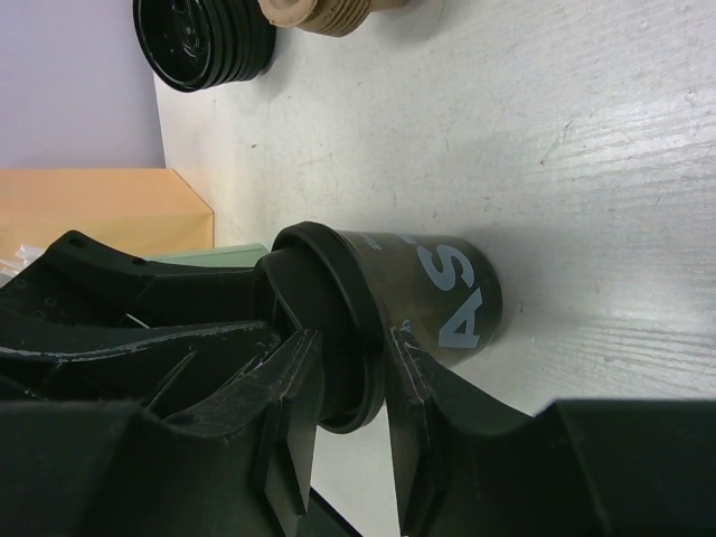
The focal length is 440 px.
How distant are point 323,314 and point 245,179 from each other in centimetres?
35.6

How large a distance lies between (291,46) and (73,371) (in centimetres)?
29.0

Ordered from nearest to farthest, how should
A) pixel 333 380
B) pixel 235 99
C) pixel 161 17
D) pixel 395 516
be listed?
pixel 333 380
pixel 395 516
pixel 161 17
pixel 235 99

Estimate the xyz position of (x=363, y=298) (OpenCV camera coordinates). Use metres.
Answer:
(0.003, 0.011, 0.152)

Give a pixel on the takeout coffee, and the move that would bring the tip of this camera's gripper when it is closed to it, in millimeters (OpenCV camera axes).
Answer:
[439,293], offset (37, -8, 30)

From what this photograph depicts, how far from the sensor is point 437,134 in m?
0.240

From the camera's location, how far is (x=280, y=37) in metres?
0.369

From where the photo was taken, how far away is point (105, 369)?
7.22 inches

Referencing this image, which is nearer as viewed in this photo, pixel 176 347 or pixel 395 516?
pixel 176 347

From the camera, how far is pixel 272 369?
0.102 metres

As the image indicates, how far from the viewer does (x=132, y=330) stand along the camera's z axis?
0.185m

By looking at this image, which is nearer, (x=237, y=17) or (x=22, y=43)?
(x=237, y=17)

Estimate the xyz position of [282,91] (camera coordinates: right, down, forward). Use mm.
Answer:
(-63, -152, 378)

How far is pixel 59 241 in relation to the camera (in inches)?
8.74

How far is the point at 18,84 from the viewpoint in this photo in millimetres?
669

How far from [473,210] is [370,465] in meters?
0.224

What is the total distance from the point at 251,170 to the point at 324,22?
10.36 inches

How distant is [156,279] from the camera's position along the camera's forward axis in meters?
0.221
